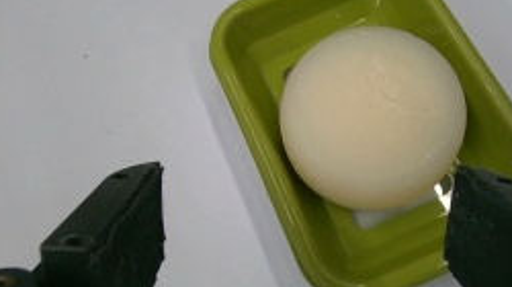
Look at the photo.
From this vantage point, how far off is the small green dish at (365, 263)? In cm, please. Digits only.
16.6
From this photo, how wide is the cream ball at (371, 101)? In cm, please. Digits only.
6.3
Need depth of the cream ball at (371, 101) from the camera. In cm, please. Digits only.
15.0
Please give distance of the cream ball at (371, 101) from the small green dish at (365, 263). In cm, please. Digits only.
6.1
